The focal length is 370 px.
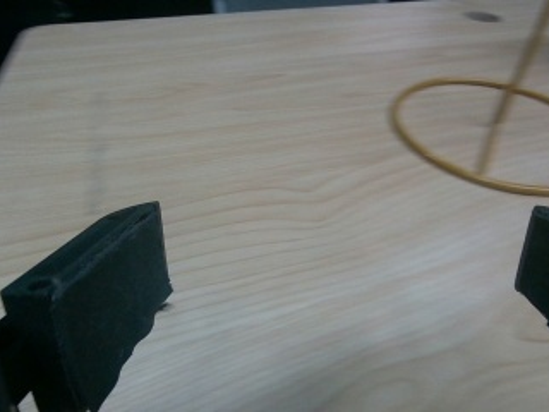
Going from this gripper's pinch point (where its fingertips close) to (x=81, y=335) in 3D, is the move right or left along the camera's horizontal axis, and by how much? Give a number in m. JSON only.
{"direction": "left", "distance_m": 0.051}

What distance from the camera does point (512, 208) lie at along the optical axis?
205 millimetres

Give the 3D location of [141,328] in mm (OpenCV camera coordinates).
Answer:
(-28, 26, 81)

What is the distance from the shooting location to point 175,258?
7.38 inches

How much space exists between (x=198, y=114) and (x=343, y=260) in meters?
0.17

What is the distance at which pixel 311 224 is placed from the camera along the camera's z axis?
0.661 feet

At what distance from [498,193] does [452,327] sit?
106 mm

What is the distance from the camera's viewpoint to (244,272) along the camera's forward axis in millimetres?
179

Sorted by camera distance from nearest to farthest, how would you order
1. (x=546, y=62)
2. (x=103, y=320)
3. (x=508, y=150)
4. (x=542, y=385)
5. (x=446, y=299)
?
(x=103, y=320) < (x=542, y=385) < (x=446, y=299) < (x=508, y=150) < (x=546, y=62)

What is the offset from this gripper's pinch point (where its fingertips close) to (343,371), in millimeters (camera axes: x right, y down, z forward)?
(7, 57, 30)

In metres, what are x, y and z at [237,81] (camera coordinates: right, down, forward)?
(-0.032, -0.110, 0.332)

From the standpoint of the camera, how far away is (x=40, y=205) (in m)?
0.22

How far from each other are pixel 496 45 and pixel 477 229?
1.046 feet

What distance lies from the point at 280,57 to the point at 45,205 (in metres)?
0.25

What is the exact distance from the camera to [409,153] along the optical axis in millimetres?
248

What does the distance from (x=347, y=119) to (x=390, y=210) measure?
102mm

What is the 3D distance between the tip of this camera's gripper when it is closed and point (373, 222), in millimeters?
96

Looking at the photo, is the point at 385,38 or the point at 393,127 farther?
the point at 385,38

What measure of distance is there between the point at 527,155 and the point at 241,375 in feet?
0.77

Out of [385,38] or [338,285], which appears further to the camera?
[385,38]

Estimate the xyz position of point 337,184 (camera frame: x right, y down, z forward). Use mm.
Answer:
(38, -13, 225)

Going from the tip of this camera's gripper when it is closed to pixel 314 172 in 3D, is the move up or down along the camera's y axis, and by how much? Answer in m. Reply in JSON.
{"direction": "up", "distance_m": 0.029}

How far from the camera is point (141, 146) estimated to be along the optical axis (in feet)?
0.85

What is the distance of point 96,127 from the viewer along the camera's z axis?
0.914 feet

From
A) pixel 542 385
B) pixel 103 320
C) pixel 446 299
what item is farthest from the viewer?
pixel 446 299

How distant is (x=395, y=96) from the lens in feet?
1.02

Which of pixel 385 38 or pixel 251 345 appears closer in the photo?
pixel 251 345
